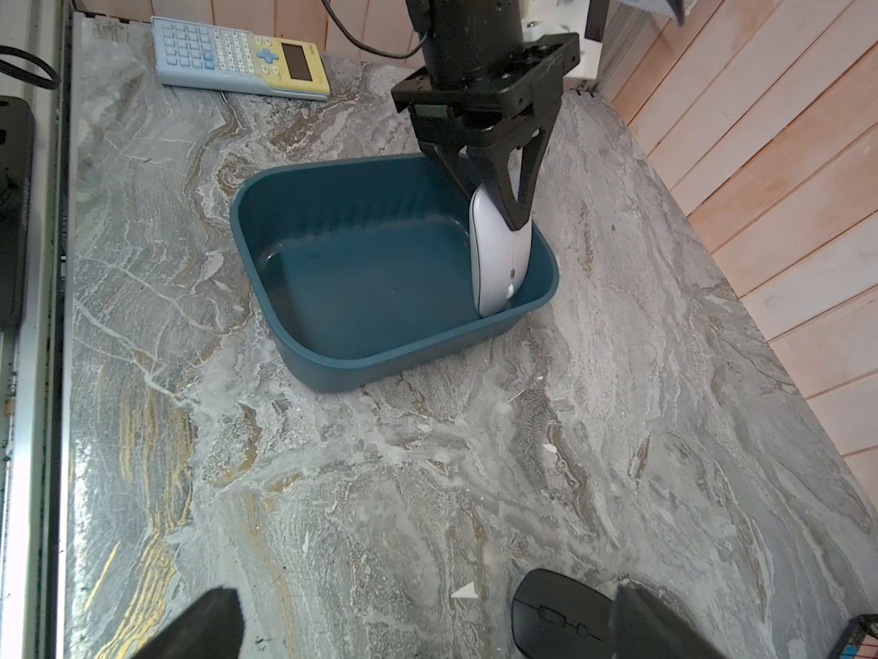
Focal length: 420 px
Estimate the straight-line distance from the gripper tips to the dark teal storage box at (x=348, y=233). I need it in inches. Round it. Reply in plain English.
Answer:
My estimate: 13 in.
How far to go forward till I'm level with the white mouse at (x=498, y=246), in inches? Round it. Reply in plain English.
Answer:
Roughly 10 in.
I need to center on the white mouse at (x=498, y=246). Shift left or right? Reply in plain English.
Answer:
The white mouse at (x=498, y=246)? right.
